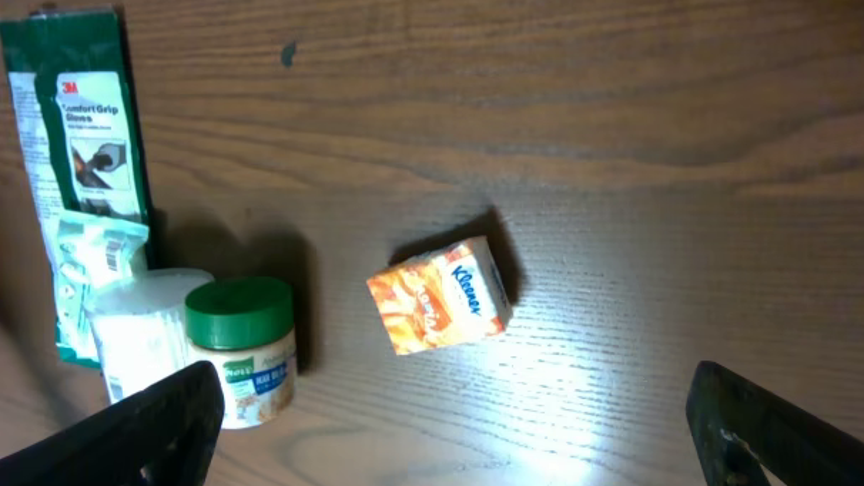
If the left and right halves of the photo were swapped, would the green lid at (x=240, y=308) end up in the left half?
=> No.
On a mirror-reversed display of this view, which side of the green lid at (x=240, y=308) would the orange packet at (x=439, y=295) show up on, right or left?
=> Left.
